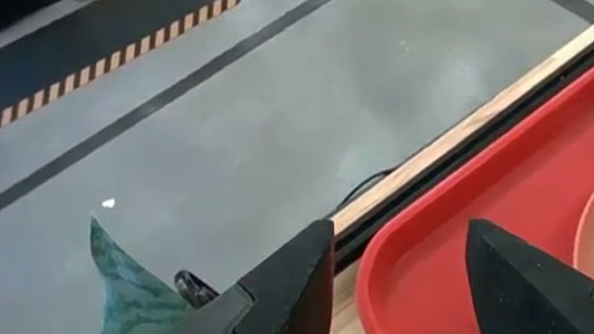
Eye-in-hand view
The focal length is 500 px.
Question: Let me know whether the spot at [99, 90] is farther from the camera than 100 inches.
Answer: Nope.

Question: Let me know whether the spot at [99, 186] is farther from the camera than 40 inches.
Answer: Yep.

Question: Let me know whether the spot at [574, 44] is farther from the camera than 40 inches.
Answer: Nope.

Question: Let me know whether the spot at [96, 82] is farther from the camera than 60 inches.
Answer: Yep.

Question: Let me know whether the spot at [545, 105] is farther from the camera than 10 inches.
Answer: Yep.

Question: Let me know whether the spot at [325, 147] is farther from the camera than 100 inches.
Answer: Nope.

